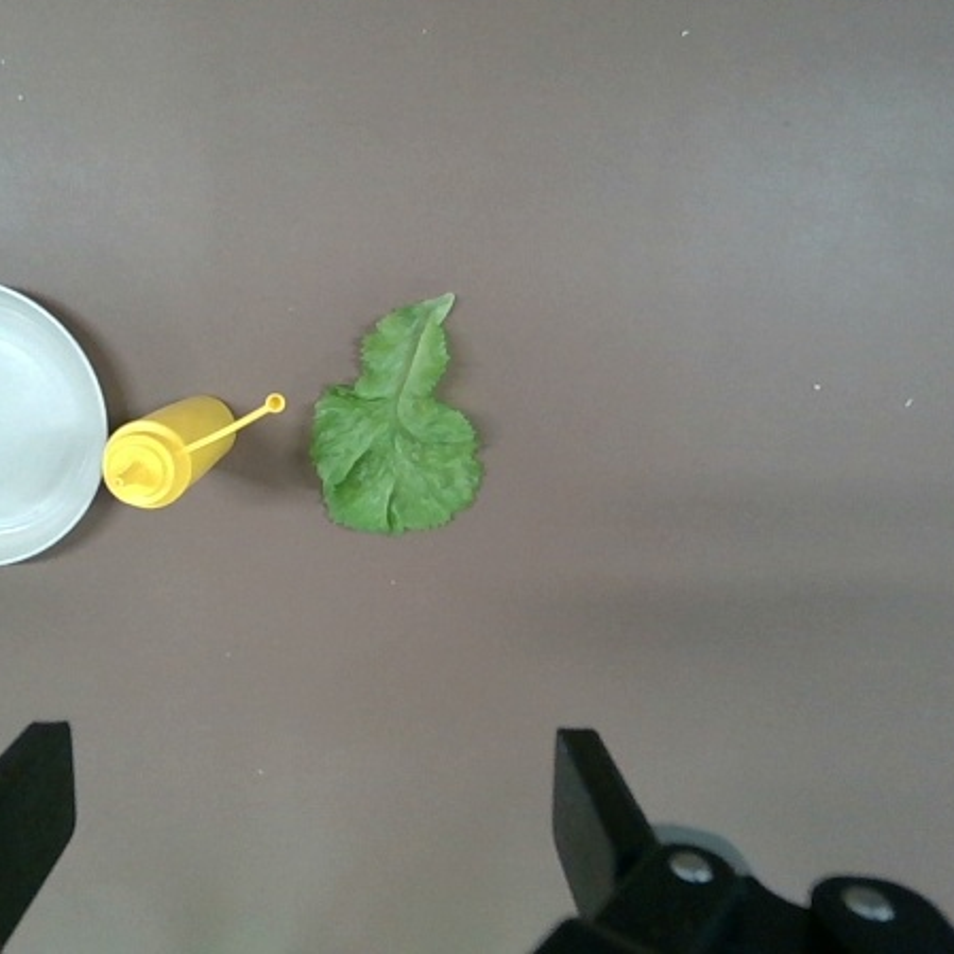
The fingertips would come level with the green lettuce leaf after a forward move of 39.7 centimetres.
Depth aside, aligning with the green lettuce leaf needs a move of 2.9 centimetres to the right and 1.0 centimetres up.
